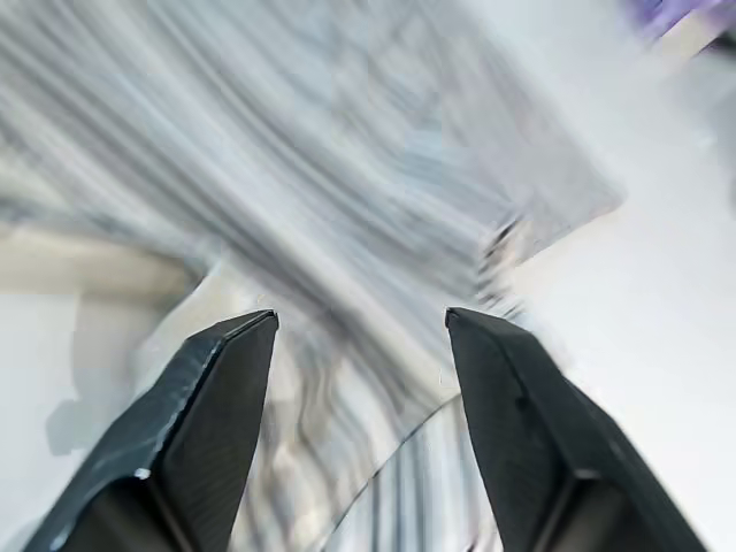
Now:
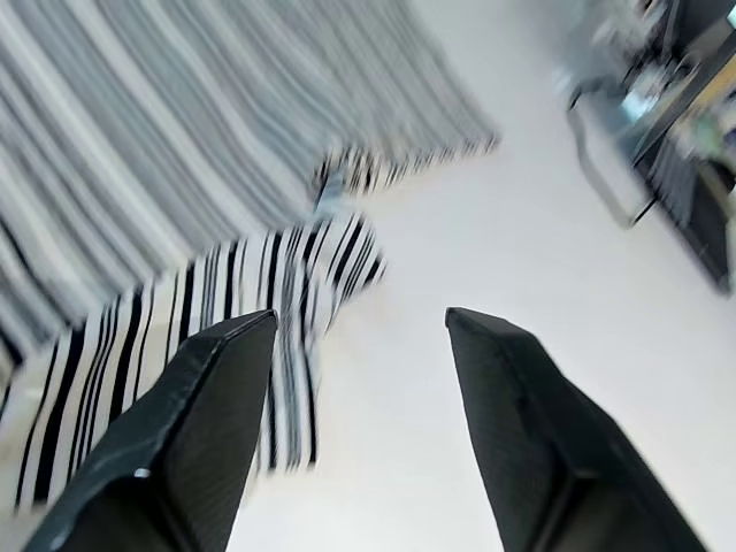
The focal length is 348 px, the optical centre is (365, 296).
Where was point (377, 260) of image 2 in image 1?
hidden
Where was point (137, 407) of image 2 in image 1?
on the gripper
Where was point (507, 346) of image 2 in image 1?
on the gripper
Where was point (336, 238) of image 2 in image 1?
hidden
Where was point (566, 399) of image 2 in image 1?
on the gripper
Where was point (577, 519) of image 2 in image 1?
on the gripper
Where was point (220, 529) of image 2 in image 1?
on the gripper
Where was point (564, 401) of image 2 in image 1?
on the gripper
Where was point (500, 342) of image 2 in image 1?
on the gripper
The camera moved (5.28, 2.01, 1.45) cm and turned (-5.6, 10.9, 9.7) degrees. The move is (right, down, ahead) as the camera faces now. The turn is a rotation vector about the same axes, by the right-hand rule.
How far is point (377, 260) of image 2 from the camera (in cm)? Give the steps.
In image 1: hidden, so can't triangulate
Depth by eye ≈ 21.9 cm
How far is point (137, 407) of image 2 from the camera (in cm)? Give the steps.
In image 1: it moves with the camera, so can't triangulate
Depth by eye ≈ 5.8 cm
